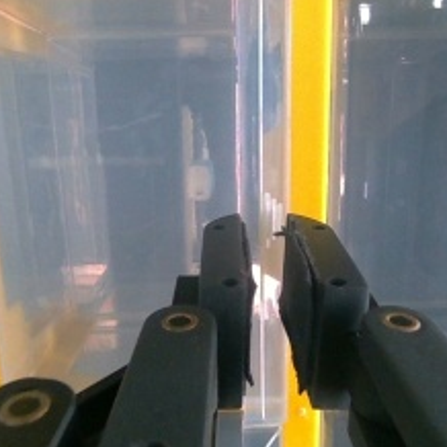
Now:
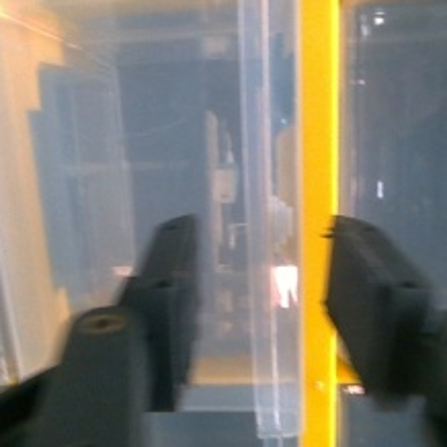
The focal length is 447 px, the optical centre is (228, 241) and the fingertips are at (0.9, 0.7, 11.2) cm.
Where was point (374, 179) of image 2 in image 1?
[361, 181]
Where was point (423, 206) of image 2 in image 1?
[409, 211]
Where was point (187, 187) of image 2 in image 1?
[162, 184]
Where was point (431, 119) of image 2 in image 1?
[417, 121]
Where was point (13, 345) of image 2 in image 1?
out of view
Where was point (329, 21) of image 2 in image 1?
[321, 11]
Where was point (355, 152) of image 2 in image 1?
[343, 153]
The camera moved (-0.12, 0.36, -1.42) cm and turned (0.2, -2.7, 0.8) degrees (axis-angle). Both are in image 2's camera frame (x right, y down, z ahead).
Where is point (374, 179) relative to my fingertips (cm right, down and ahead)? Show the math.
Same point in image 1: (361, 181)
Lens distortion: small
With the camera's turn undone = (361, 181) rotated by (-0.2, 2.7, -0.8) degrees = (383, 180)
Shift in x = 383 - 374 = 9 px, too small to triangulate
Depth ≈ 20.4 cm
Right of the camera = (x - centre x) * depth / focal length = (374 - 228) * 20.4 / 447 = 6.7 cm
Down from the camera = (y - centre y) * depth / focal length = (179 - 241) * 20.4 / 447 = -2.8 cm
Offset = (right, down, depth) - fingertips = (6.7, -2.8, 20.4) - (0.9, 0.7, 11.2) = (5.8, -3.5, 9.2) cm
If I closed now, would that point be between the fingertips? no
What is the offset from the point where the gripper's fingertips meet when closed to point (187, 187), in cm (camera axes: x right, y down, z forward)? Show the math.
Same point in image 1: (162, 184)
Lens distortion: small
With the camera's turn undone = (162, 184) rotated by (-0.2, 2.7, -0.8) degrees = (183, 187)
Shift in x = 183 - 187 = -4 px, too small to triangulate
Depth ≈ 19.8 cm
Right of the camera = (x - centre x) * depth / focal length = (187 - 228) * 19.8 / 447 = -1.8 cm
Down from the camera = (y - centre y) * depth / focal length = (187 - 241) * 19.8 / 447 = -2.4 cm
Offset = (right, down, depth) - fingertips = (-1.8, -2.4, 19.8) - (0.9, 0.7, 11.2) = (-2.7, -3.1, 8.6) cm
If I closed now, would that point be between the fingertips? no
